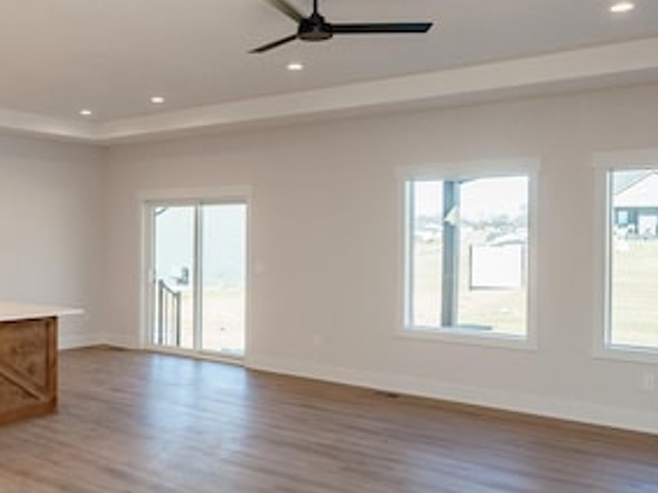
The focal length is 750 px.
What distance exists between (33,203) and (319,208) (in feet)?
12.3

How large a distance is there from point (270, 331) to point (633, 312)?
3701 mm

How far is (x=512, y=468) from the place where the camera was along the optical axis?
5109 mm

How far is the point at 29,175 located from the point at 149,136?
171cm

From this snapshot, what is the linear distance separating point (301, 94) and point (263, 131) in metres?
1.22

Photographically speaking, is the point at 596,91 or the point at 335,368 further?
the point at 335,368

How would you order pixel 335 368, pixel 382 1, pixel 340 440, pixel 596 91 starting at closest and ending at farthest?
pixel 382 1 → pixel 340 440 → pixel 596 91 → pixel 335 368

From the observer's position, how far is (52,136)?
28.2 feet

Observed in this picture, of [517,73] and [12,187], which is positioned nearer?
[517,73]

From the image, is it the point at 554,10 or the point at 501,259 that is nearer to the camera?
the point at 554,10

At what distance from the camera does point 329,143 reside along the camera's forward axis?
8.08m

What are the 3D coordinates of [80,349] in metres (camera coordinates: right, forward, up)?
(-3.25, 9.40, -1.35)

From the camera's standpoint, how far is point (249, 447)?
5313mm

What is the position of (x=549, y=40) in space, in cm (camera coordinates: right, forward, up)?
(155, 576, 148)

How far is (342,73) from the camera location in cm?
664

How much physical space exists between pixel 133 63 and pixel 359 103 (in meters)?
2.14

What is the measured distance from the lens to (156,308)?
9.66 metres

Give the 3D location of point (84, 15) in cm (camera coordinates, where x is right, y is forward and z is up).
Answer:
(-159, 474, 150)

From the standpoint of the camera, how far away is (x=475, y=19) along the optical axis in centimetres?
517

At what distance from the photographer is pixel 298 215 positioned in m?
8.29

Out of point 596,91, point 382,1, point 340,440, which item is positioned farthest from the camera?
point 596,91

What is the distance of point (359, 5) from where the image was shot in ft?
15.7

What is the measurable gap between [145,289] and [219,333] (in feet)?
4.19
